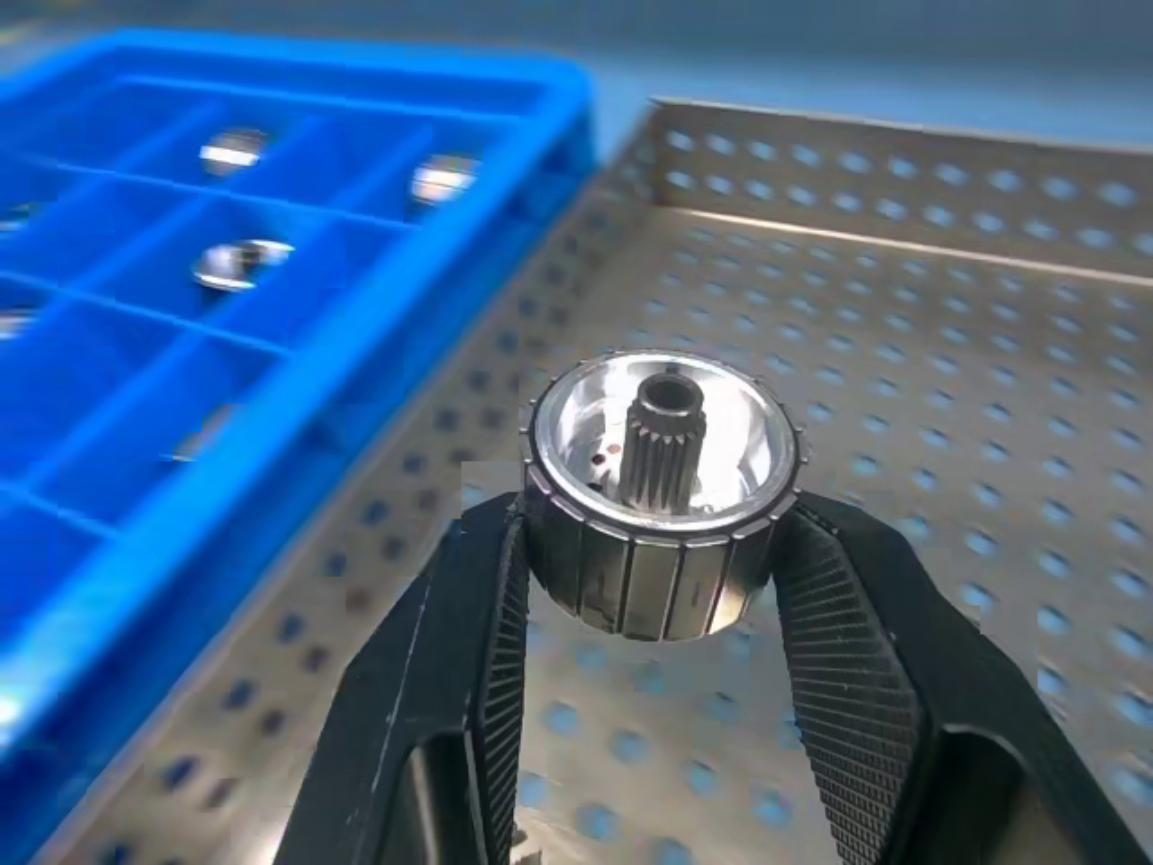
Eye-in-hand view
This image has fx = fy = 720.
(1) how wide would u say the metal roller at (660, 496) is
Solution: approx. 3.1 centimeters
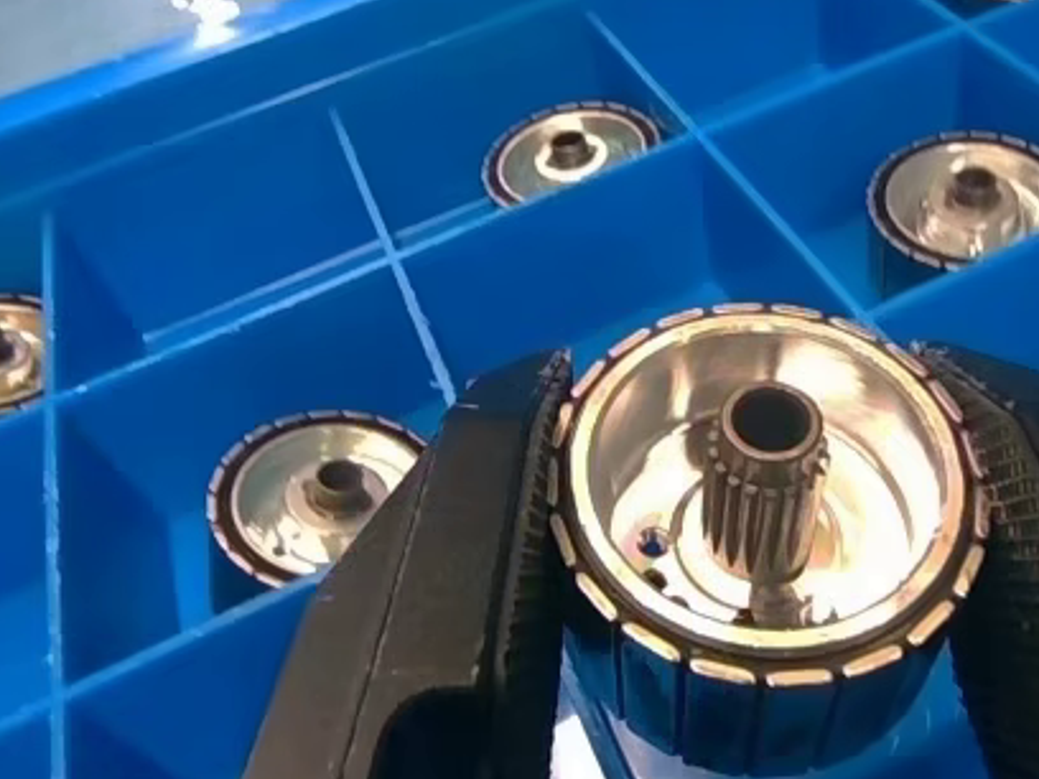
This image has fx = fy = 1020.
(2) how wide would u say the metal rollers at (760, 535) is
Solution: approx. 3.4 centimeters
